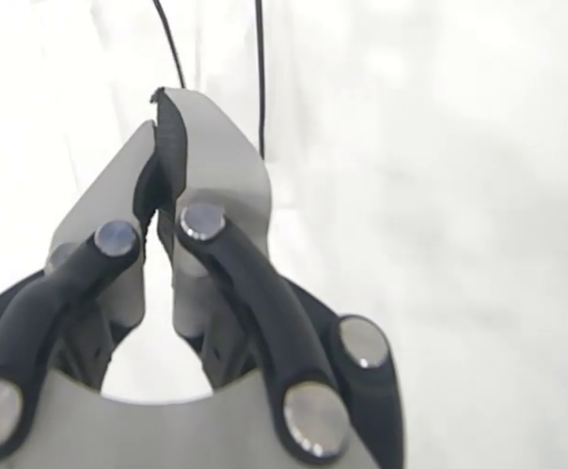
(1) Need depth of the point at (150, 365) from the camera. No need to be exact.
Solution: Approximately 27 cm.
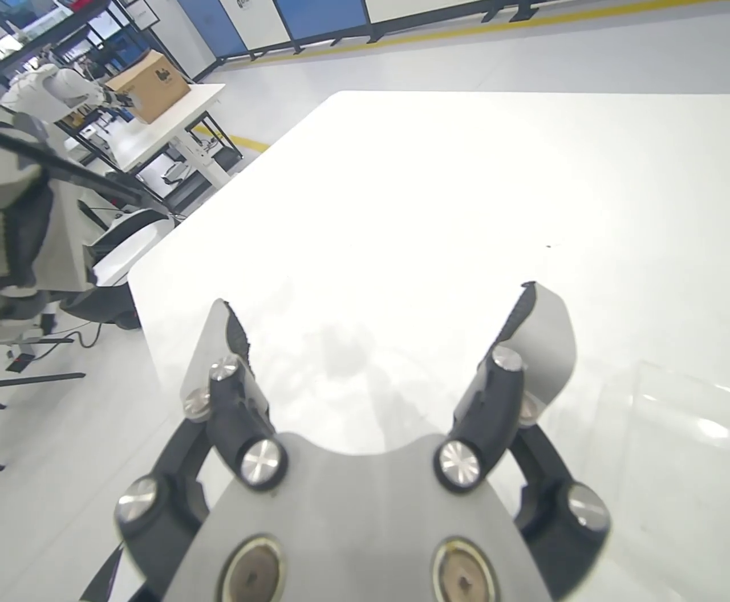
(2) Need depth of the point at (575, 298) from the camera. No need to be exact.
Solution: Approximately 20 cm.
